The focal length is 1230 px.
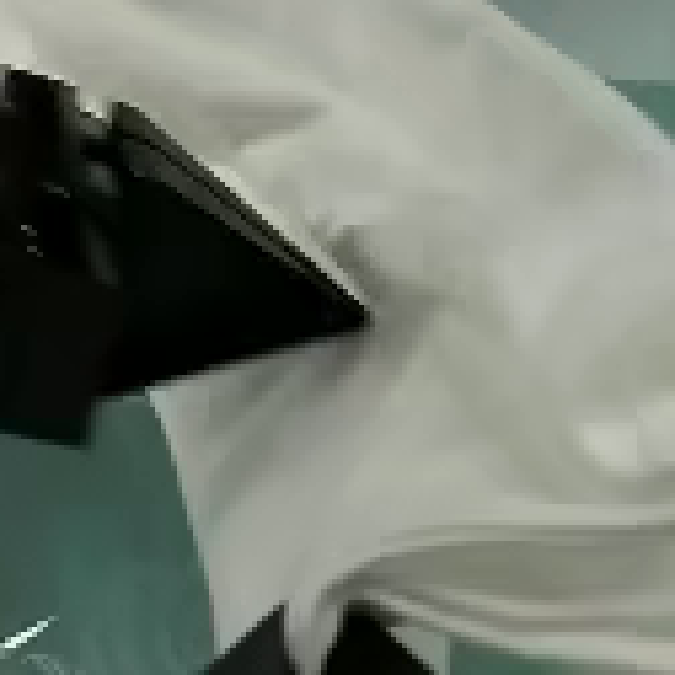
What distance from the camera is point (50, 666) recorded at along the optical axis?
481mm

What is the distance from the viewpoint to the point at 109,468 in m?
0.466

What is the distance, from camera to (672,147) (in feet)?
1.204

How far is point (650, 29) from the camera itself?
37.3 cm

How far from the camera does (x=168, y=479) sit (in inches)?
17.82

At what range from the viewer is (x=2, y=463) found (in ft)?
1.618

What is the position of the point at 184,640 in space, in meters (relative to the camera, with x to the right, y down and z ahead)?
(-0.057, 0.113, 0.450)

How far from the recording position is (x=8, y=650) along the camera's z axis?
0.491 metres

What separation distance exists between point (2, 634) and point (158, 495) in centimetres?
10.1

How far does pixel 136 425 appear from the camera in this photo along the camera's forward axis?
0.460 metres

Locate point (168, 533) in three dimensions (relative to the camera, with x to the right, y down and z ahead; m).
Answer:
(-0.063, 0.073, 0.453)

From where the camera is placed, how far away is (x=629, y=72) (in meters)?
0.375

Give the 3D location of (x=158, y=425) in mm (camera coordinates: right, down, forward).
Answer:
(-67, 33, 454)
